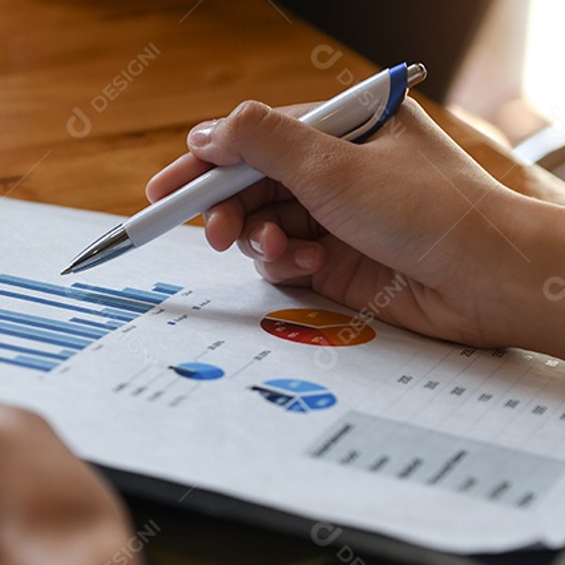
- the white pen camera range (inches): 25.1
